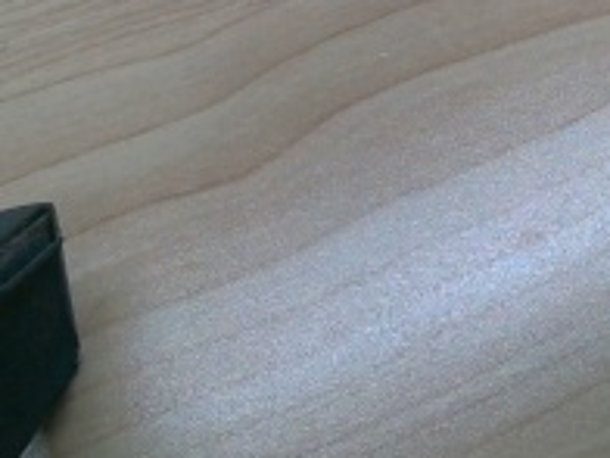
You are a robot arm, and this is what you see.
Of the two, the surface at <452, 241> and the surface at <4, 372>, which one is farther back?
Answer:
The surface at <452, 241> is the more distant one.
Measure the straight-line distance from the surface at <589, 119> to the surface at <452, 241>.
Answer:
roughly 33 mm
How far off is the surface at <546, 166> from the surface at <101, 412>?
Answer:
approx 78 mm
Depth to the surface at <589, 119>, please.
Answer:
Its depth is about 111 mm.
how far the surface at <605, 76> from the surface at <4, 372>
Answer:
Straight line: 103 mm.
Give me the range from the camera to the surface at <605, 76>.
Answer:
The depth is 115 mm.
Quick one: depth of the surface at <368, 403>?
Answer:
About 96 mm from the camera.
